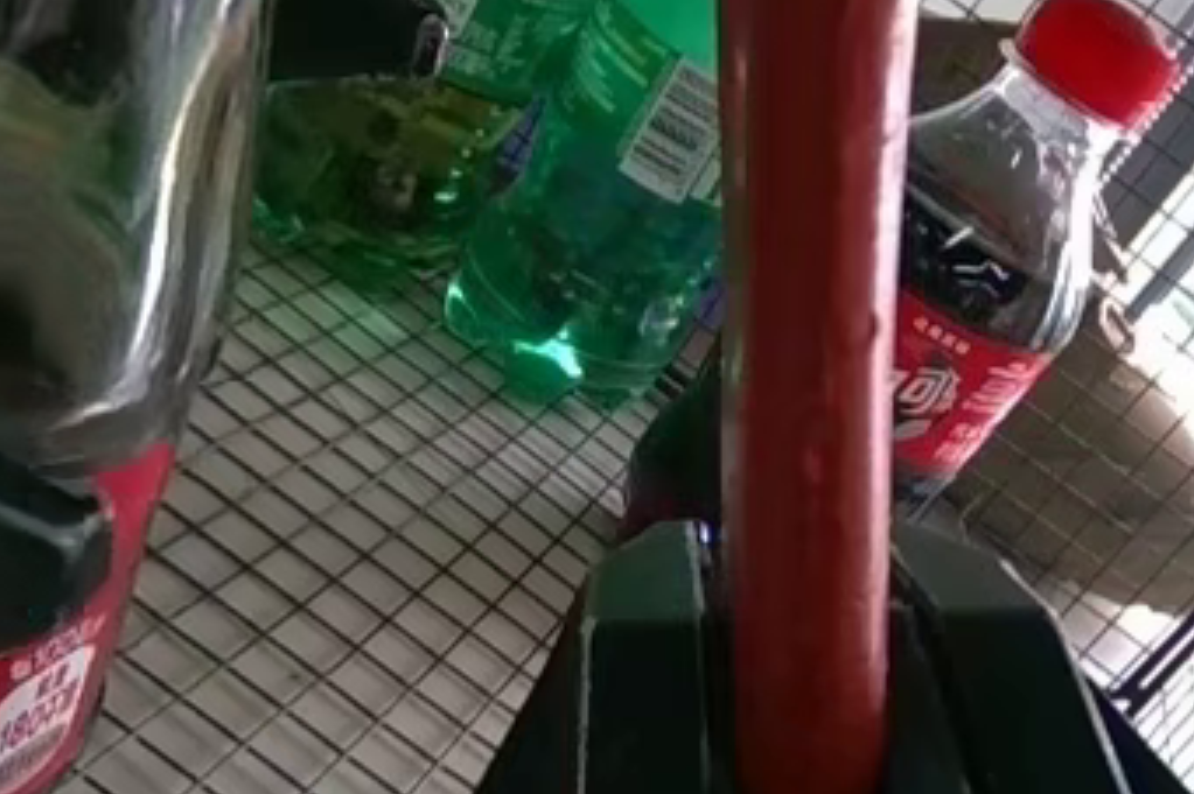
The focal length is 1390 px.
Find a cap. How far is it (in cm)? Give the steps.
Pixel: (1083, 43)
Edge pixels: (1034, 11), (1162, 96)
Span in the image = sqrt((1162 - 1034)**2 + (96 - 11)**2) = 154 px
True span ~ 2.8 cm
Distance = focal length * true span / span in the image = 1390 * 2.8 / 154 = 25.3 cm
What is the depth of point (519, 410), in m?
0.34
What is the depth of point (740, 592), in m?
0.07
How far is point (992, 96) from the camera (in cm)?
26.3
